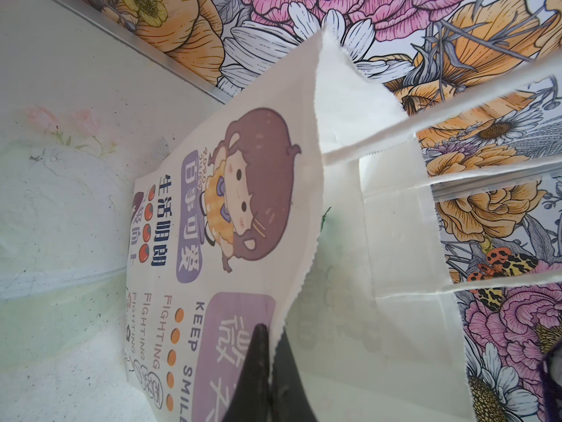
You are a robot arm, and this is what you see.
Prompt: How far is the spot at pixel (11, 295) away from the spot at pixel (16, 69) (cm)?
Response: I get 21.0 cm.

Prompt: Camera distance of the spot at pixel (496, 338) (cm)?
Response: It's roughly 62.3 cm from the lens.

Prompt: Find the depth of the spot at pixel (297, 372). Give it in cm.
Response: 7.2 cm or so.

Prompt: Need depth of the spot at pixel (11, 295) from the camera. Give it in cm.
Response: Roughly 19.8 cm.

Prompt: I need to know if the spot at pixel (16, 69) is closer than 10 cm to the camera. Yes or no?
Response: no

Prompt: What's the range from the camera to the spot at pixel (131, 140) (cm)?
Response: About 28.9 cm from the camera.

